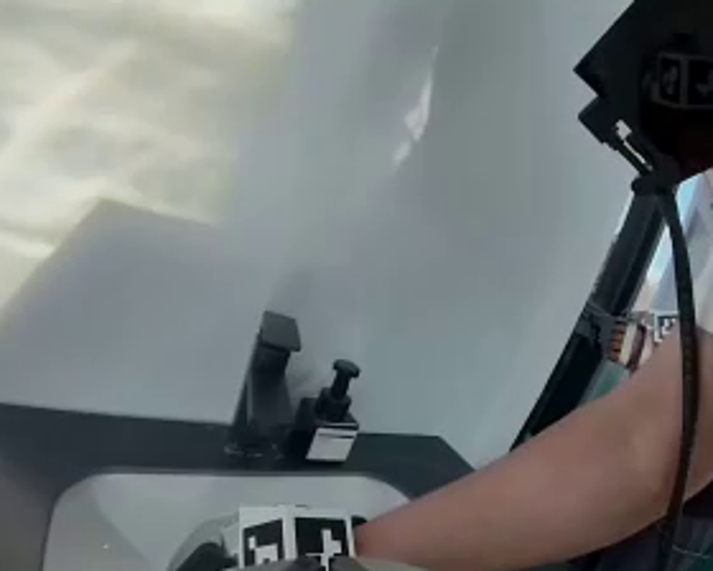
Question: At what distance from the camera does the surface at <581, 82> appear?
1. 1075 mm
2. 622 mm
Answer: 2.

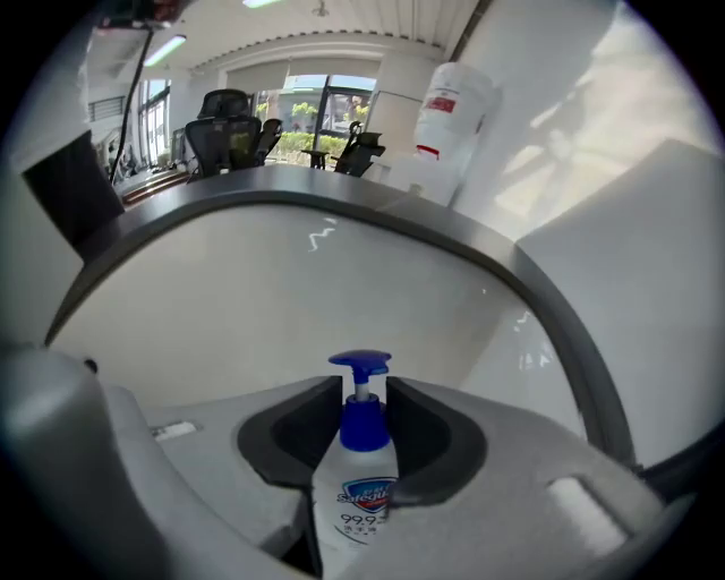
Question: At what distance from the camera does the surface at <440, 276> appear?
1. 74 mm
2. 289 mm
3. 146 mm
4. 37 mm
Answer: 3.

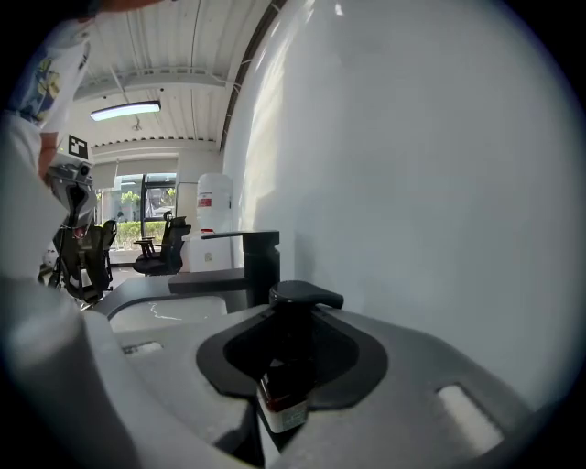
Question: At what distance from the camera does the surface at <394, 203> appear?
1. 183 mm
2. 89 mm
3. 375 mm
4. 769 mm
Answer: 2.

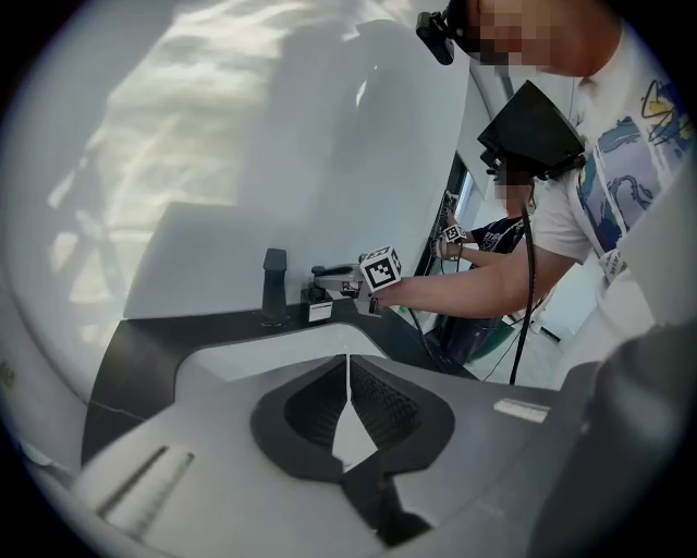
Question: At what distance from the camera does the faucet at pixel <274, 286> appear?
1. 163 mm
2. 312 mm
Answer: 2.

